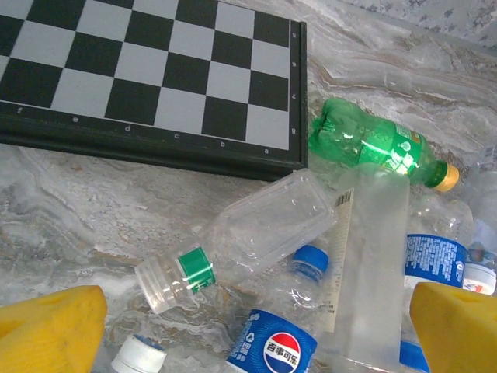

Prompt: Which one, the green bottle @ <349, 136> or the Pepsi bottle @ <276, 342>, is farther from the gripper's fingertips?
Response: green bottle

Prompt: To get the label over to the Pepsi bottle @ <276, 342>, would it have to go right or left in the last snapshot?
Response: right

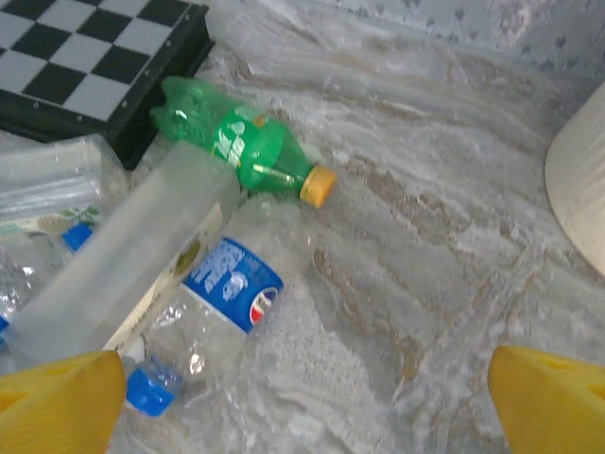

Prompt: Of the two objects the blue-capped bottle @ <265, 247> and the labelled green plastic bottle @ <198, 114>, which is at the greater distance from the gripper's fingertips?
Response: labelled green plastic bottle

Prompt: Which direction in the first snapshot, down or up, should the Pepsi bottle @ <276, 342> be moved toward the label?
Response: up

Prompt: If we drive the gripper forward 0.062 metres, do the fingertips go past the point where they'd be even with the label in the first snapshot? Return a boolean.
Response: False

